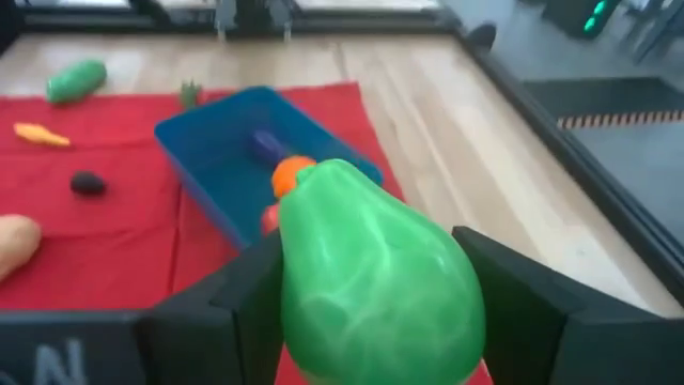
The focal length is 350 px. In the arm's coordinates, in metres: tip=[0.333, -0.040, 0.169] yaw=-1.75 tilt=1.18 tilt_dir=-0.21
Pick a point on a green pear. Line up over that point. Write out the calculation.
Green pear: pixel (368, 283)
Spot straight below the gripper: (374, 249)
Offset right in the picture ≈ -0.006 m
Offset up in the picture ≈ -0.024 m
Picture right, in the arm's axes = (cos(yaw), sin(yaw)) = (cos(-1.75), sin(-1.75)) = (-0.178, -0.984)
Picture up, in the arm's axes = (-sin(yaw), cos(yaw)) = (0.984, -0.178)
Move = offset right × picture right + offset up × picture up = -0.006 × (-0.178, -0.984) + (-0.024) × (0.984, -0.178) = (-0.023, 0.010) m
New position = tip + move = (0.333, -0.040) + (-0.023, 0.010) = (0.310, -0.030) m
Length of the move = √((-0.023)² + 0.010²) = 0.025 m
Lined up before the move (within 0.02 m)? 0.025 ≥ 0.02, so no
